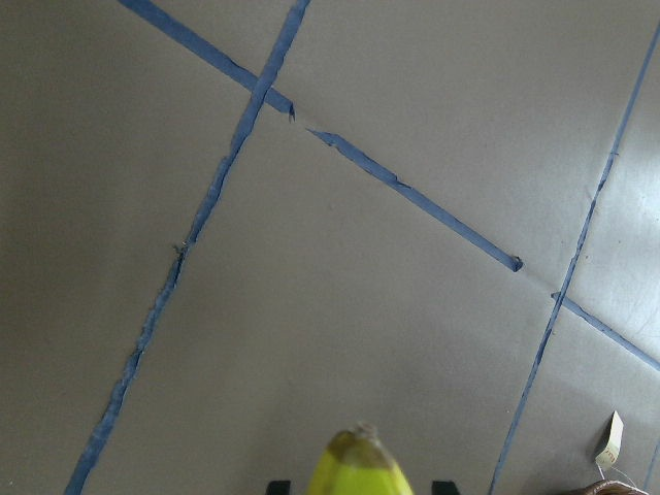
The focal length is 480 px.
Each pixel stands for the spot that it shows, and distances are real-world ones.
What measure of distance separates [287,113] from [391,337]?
0.629 ft

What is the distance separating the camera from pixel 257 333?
1.041ft

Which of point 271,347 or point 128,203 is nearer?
point 128,203

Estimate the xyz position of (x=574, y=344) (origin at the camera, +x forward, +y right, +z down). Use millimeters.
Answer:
(544, 278, 108)

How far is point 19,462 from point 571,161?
1.700 ft

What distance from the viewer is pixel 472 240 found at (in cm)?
42.4

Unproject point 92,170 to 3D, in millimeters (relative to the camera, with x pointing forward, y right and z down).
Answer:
(249, -124, -41)

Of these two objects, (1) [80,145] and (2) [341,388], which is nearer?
(1) [80,145]

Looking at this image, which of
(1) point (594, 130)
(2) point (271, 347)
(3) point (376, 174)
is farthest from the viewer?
(1) point (594, 130)

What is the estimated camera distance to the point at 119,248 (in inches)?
10.31

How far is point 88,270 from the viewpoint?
0.837 feet

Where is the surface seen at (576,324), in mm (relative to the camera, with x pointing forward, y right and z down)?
(541, 278, 84)

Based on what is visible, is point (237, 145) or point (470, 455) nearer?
point (237, 145)

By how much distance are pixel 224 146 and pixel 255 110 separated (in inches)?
1.20

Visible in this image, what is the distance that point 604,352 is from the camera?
0.587 m

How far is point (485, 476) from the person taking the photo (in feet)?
1.582

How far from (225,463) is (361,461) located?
206 mm

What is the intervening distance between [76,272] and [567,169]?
0.454 meters

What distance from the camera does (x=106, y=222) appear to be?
257mm

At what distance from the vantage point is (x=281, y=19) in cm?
29.6

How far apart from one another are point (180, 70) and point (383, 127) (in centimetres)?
14.9

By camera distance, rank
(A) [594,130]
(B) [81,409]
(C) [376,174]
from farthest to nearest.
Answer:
(A) [594,130] → (C) [376,174] → (B) [81,409]

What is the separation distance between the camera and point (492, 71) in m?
0.408
